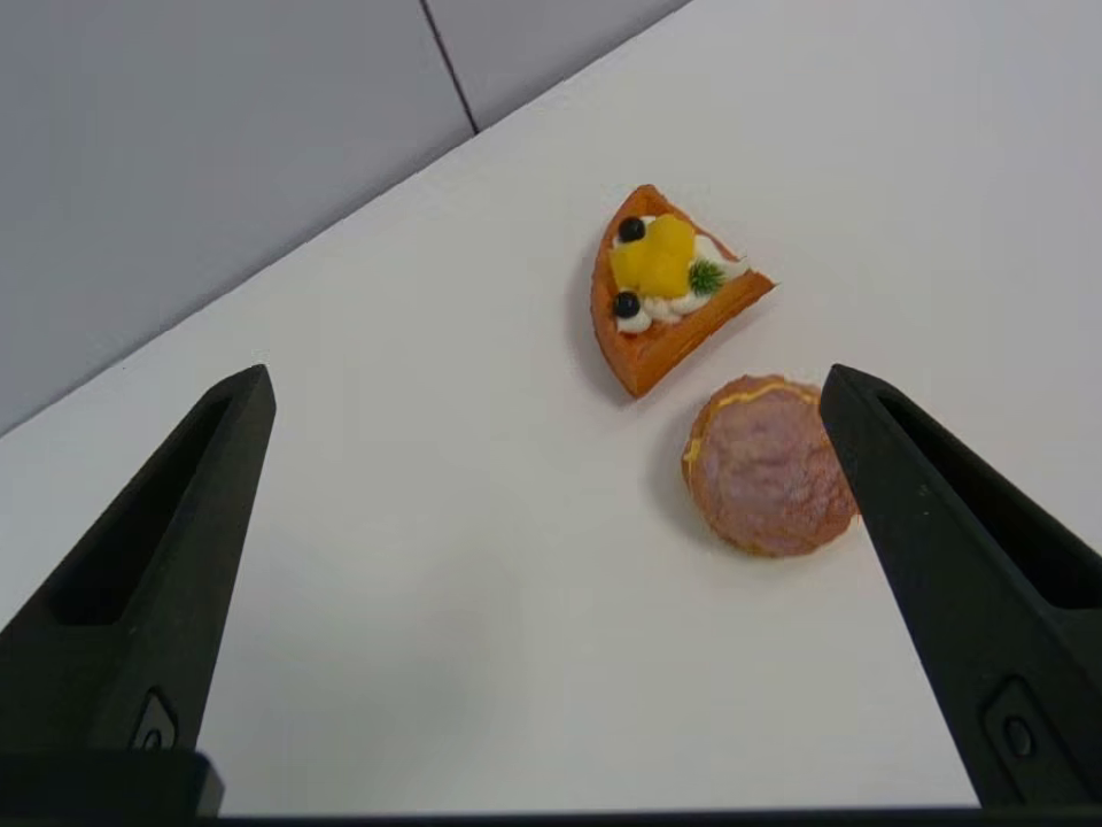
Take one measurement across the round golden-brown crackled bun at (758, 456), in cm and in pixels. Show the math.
True size ~ 7.4 cm
Edges: (734, 381), (791, 557)
Size in the image = sqrt((791 - 734)**2 + (557 - 381)**2) = 185 px
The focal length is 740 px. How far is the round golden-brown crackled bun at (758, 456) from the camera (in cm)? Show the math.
Distance from the camera = focal length * true size / size in the image = 740 * 7.4 / 185 = 29.6 cm
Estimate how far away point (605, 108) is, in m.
0.441
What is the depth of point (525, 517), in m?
0.361
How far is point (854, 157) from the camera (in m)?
0.385
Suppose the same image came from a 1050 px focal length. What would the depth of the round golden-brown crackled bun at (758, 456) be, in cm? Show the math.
Distance from the camera = focal length * true size / size in the image = 1050 * 7.4 / 185 = 42.0 cm
